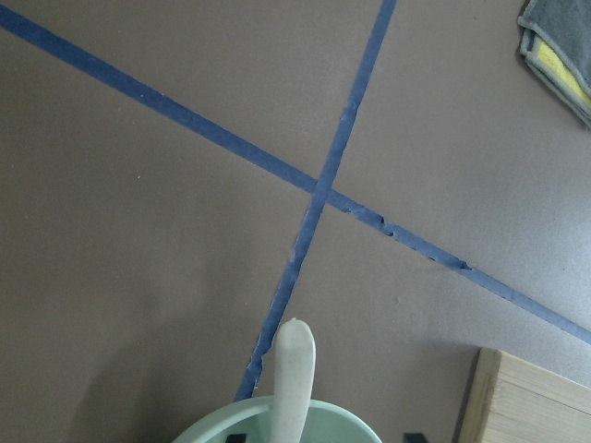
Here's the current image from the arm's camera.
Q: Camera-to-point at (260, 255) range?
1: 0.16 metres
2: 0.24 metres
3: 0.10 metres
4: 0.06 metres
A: 2
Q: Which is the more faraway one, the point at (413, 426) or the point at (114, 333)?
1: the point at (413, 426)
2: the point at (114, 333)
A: 1
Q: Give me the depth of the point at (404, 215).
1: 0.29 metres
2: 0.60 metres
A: 1
